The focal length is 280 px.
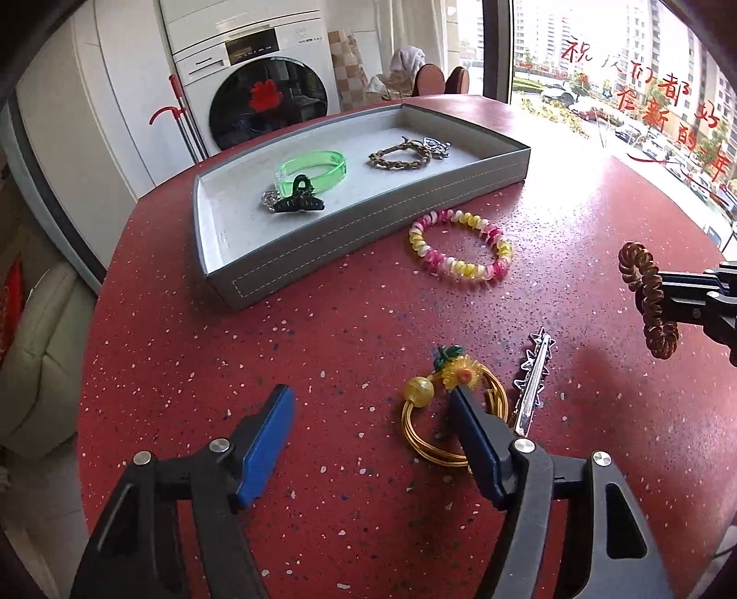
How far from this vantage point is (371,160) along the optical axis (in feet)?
0.860

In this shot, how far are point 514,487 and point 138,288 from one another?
12.25 inches

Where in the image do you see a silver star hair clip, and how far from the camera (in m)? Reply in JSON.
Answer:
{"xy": [535, 383], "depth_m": 0.113}

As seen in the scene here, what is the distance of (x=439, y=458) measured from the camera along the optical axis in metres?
0.108

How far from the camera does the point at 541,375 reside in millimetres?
116

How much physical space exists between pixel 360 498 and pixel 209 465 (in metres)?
0.067

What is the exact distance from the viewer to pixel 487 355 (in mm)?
134

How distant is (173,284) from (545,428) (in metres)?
0.277

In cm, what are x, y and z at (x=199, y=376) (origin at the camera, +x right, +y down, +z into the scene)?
(-10.3, 3.6, 14.5)

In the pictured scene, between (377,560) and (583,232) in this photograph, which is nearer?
(377,560)

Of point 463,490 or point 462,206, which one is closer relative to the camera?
point 463,490

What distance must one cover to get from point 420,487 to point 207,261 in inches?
6.72

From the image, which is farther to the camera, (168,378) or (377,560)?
(168,378)

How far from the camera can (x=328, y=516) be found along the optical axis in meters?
0.098

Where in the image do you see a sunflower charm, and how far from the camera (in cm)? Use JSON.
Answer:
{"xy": [462, 373], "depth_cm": 12.1}

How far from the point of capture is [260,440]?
80 millimetres

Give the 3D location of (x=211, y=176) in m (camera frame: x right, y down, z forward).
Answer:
(-0.182, -0.158, 0.258)

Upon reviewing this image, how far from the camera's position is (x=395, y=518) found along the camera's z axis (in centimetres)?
9.6

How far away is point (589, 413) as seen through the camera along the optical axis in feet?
0.350
